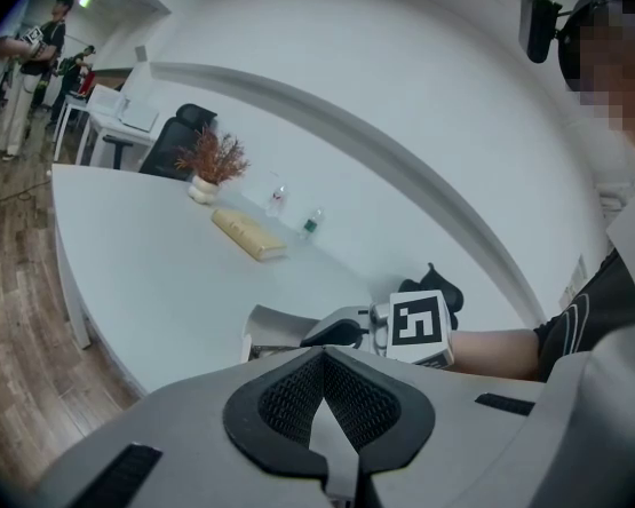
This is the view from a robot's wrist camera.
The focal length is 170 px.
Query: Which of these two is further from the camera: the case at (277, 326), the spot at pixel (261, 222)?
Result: The spot at pixel (261, 222).
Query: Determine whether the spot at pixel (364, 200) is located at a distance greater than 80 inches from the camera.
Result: Nope.
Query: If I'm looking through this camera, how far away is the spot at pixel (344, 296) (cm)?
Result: 60.5 centimeters.
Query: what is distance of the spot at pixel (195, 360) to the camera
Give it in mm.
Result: 153 millimeters.
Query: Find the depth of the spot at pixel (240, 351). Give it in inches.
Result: 8.0 inches.
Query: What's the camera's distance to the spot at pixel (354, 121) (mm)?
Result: 826 millimeters.
